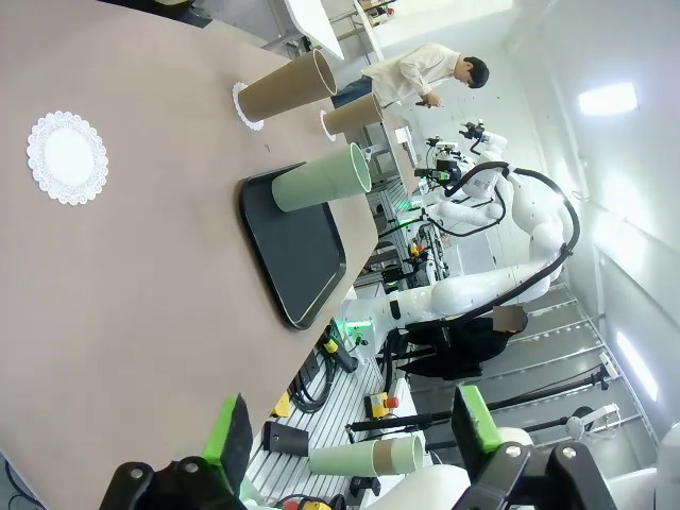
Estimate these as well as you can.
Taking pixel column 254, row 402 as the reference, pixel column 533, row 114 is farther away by 3.82 m.
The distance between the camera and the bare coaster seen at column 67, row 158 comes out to 0.29 m.
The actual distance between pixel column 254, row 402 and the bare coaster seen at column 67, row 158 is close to 0.37 m.
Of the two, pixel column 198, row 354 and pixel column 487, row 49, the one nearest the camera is pixel column 198, row 354.
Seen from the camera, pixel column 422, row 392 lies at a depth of 4.27 m.
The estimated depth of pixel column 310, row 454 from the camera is 0.81 m.
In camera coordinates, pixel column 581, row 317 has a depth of 4.27 m.
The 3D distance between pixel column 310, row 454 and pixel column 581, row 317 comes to 4.73 m.
